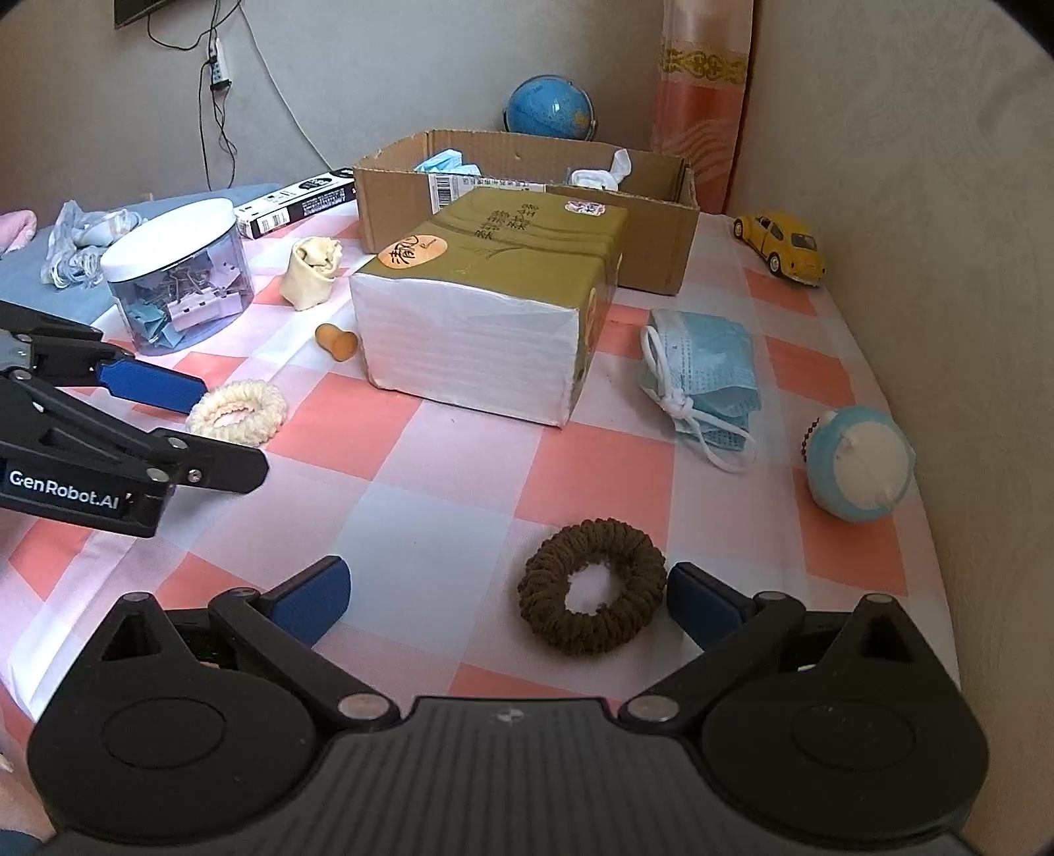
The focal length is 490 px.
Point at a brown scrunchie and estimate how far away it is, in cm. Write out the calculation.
Pixel: (590, 596)
Endpoints: (538, 635), (647, 536)
Apparent span = sqrt((647 - 538)^2 + (635 - 536)^2) = 147 px
True span: about 4.3 cm
Depth = focal length * true span / apparent span = 490 * 4.3 / 147 = 14.3 cm
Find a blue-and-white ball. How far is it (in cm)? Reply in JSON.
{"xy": [860, 465], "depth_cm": 14.6}
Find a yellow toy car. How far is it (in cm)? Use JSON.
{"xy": [784, 247], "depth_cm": 33.0}
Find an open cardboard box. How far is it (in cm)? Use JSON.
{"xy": [521, 142], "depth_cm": 35.9}
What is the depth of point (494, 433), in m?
0.20
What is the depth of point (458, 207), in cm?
23.4
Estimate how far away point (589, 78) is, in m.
0.95
